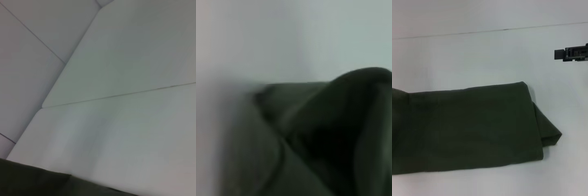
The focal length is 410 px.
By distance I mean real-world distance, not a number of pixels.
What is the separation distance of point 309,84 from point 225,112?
77 millimetres

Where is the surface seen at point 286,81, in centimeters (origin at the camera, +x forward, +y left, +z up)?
(32.9, 0.6, 1.3)

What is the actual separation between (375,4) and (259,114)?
0.621 ft

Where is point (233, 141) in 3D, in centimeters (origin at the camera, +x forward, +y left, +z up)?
(29.1, 4.2, -3.1)

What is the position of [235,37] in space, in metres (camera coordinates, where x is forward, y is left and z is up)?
(0.311, 0.043, 0.046)

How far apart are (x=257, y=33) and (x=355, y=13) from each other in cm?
11.8

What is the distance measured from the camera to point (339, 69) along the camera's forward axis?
36.5 cm

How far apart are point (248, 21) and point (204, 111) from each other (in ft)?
0.27

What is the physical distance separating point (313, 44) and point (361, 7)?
8.2cm

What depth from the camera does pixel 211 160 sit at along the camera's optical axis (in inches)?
11.02

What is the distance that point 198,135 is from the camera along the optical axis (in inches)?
10.95

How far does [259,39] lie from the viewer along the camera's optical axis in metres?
0.32

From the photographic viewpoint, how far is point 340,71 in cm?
36.4

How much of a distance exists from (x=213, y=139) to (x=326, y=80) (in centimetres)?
11.6

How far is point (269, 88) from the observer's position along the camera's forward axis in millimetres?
317

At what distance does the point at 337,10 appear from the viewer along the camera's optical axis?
37.9 centimetres

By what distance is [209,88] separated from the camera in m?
0.29

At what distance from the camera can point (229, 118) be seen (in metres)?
0.29
